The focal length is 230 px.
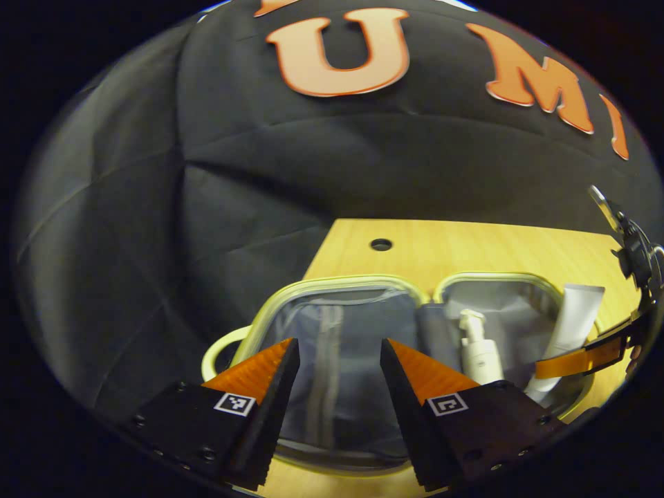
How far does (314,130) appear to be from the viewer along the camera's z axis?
0.47 metres

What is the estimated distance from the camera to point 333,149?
0.49m

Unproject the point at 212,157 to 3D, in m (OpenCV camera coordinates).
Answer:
(-0.358, -0.311, 0.540)

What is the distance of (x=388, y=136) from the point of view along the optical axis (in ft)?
1.41

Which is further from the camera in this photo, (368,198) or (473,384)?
(368,198)

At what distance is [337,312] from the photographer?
0.33m

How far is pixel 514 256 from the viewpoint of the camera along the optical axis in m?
0.46

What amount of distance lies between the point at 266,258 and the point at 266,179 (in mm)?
294

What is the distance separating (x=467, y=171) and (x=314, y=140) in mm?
384

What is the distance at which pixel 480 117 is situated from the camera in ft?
1.04

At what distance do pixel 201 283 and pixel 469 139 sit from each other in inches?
37.27

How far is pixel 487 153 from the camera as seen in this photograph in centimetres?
37.9

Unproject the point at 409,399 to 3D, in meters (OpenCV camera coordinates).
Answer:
(0.032, 0.072, 0.069)

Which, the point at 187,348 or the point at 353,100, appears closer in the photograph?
the point at 353,100

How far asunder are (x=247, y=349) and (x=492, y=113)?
2.216 ft

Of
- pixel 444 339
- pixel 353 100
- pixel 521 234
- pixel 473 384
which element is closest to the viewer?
pixel 473 384

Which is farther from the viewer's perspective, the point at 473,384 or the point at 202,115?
the point at 202,115

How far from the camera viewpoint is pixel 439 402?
58mm

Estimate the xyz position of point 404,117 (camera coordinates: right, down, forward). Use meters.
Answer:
(0.156, -0.329, 0.385)

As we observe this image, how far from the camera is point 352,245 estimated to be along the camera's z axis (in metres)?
0.57

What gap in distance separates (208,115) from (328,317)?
0.67m

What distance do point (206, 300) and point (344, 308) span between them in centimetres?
62.7

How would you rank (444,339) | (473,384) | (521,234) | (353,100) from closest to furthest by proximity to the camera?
1. (473,384)
2. (444,339)
3. (353,100)
4. (521,234)
